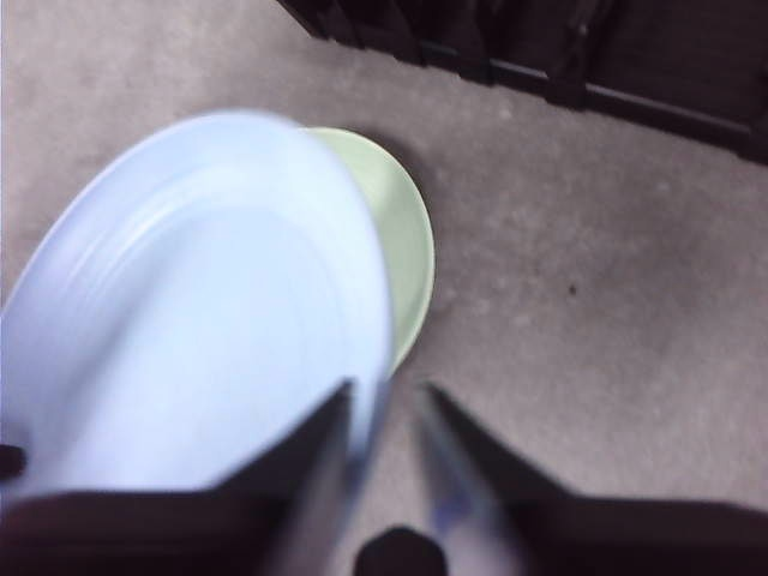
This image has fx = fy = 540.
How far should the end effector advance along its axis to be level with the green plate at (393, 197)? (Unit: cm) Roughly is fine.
Roughly 25 centimeters.
